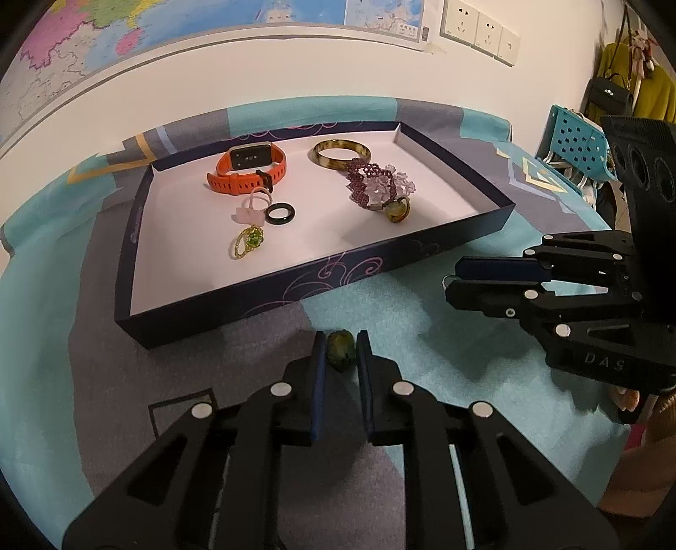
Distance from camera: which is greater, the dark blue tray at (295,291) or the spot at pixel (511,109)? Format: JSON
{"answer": "spot at pixel (511,109)"}
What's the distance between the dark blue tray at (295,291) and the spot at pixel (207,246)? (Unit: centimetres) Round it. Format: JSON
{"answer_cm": 8}
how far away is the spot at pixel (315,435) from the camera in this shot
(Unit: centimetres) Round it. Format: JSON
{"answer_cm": 7}
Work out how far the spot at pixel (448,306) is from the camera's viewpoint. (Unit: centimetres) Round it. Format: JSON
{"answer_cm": 15}
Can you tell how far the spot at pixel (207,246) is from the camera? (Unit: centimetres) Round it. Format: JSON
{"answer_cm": 17}
